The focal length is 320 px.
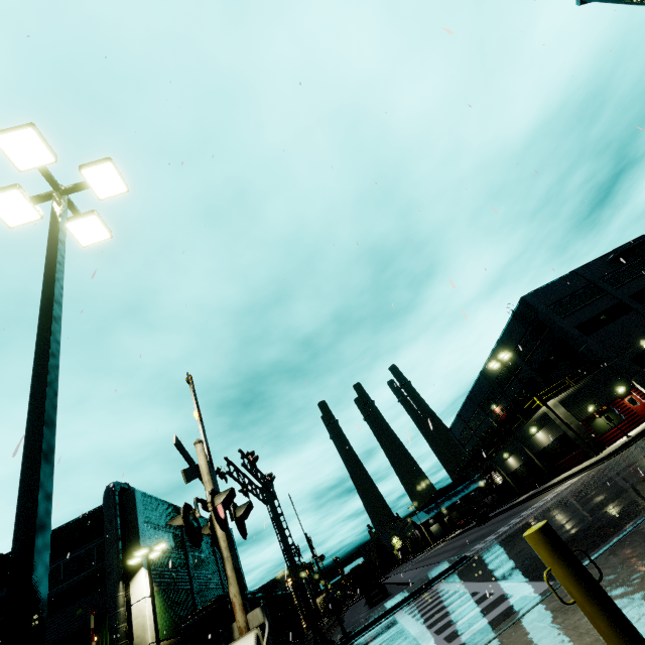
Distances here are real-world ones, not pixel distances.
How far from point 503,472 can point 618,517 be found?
3713 cm

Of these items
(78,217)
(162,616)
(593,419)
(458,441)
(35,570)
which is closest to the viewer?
(35,570)

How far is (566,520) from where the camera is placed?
38.2 ft

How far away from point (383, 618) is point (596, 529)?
1367cm

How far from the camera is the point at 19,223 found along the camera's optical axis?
670cm

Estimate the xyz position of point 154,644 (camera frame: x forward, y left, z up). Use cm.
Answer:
(2055, 1069, -2051)

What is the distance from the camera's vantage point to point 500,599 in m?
7.95

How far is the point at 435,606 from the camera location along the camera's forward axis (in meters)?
12.0

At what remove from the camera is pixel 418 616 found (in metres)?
12.2

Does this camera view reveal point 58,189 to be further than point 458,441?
No

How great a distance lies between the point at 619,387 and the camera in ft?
94.1

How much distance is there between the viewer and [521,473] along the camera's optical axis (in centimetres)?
3641

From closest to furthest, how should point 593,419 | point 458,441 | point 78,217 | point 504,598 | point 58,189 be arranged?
1. point 58,189
2. point 78,217
3. point 504,598
4. point 593,419
5. point 458,441

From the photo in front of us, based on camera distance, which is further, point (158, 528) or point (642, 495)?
point (158, 528)

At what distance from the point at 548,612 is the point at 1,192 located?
38.7 ft

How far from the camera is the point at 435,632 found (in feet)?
28.7

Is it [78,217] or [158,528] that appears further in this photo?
[158,528]

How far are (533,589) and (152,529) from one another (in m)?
29.4

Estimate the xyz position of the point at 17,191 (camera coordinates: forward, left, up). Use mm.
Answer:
(6352, 6004, 2570)

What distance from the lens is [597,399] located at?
2820 cm

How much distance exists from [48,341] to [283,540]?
68.3 ft

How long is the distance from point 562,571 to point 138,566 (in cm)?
2966

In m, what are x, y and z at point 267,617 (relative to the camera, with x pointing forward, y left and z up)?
(5.23, 0.89, -4.78)
